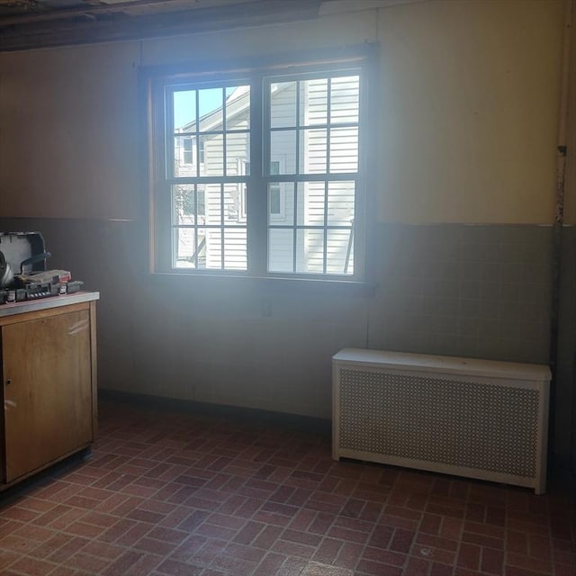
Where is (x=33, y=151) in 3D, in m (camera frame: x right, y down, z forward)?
(-2.20, -1.18, 4.91)

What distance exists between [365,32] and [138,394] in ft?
10.9

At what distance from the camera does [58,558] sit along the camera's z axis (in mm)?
2582

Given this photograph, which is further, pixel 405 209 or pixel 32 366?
pixel 405 209

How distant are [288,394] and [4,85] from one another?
3634 millimetres

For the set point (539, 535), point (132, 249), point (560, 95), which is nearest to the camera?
point (539, 535)

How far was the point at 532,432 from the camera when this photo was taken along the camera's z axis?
3.26 meters

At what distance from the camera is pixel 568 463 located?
3547mm

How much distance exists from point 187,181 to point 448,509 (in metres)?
3.02

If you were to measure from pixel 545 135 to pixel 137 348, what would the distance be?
3435mm

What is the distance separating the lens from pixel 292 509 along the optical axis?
3.04 metres

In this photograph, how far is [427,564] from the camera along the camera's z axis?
8.39 ft

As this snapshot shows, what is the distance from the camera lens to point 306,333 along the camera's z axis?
165 inches

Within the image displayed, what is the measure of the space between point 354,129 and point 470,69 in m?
0.84

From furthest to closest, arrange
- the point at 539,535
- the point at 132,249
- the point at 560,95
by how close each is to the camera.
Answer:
the point at 132,249 > the point at 560,95 > the point at 539,535

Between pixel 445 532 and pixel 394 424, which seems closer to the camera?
pixel 445 532

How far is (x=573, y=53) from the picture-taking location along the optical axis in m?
3.37

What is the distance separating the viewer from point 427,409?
11.3ft

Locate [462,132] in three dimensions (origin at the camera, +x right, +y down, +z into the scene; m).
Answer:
(1.13, -1.00, 3.67)

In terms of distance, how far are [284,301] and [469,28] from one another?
219 cm

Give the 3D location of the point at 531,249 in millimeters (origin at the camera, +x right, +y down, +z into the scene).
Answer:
(1532, -241, 3570)

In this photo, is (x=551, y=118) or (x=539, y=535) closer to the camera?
(x=539, y=535)

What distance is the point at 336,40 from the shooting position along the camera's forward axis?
3.92 meters
